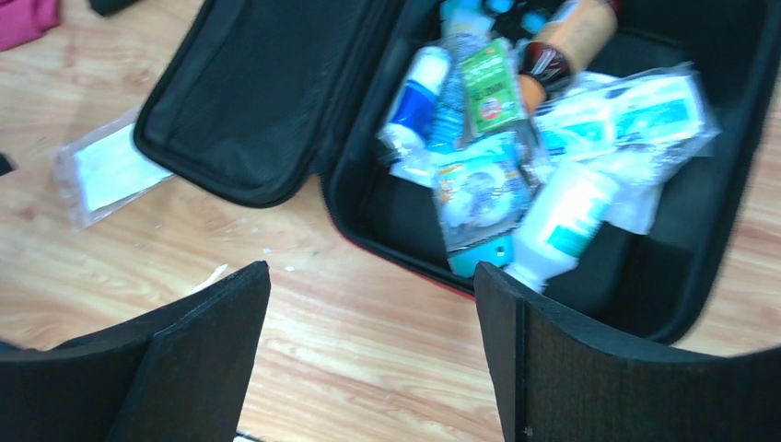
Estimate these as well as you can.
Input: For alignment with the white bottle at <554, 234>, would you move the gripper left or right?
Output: right
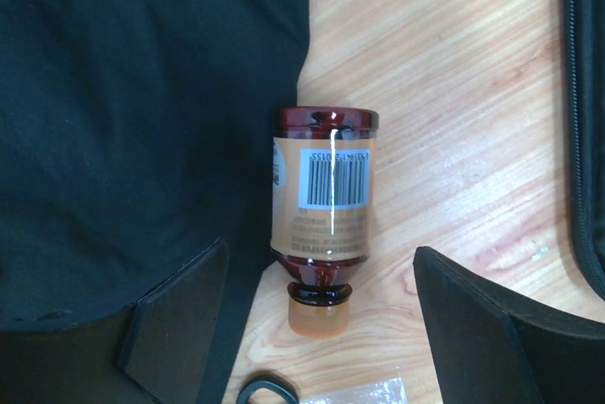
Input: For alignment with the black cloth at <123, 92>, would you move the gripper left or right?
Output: left
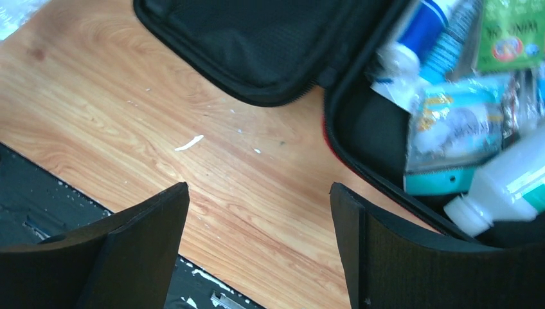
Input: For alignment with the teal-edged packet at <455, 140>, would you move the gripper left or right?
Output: right
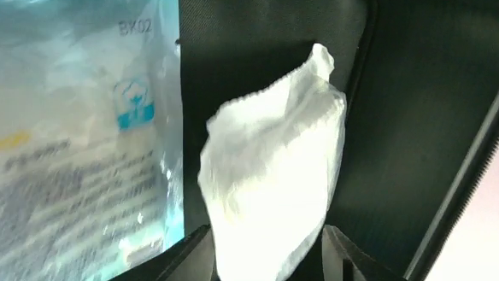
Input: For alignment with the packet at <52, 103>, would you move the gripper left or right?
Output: left
